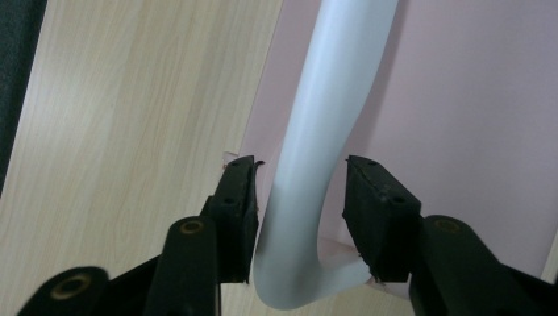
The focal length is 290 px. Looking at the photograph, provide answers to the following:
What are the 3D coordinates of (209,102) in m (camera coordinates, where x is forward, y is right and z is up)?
(0.307, -0.074, 0.061)

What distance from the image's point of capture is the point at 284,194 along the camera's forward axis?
77 mm

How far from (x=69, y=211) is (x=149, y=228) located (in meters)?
0.103

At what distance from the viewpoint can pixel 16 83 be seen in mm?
1094

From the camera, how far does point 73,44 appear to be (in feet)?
1.089

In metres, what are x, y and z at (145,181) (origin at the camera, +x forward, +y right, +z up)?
(0.318, -0.149, -0.025)

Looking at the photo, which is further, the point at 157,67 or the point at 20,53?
the point at 20,53

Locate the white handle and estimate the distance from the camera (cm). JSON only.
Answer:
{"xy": [328, 131], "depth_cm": 7.4}

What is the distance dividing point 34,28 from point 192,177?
127.9 cm

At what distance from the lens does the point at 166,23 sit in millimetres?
314

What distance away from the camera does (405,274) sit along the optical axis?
3.03 inches

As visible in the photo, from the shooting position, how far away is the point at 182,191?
0.311 m

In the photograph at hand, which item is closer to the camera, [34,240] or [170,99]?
[170,99]

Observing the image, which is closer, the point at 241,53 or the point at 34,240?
the point at 241,53

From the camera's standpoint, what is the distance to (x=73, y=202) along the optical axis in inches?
13.02

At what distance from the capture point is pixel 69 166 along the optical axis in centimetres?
33.2

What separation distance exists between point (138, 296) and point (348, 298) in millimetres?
269

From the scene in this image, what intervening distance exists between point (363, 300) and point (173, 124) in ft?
0.890
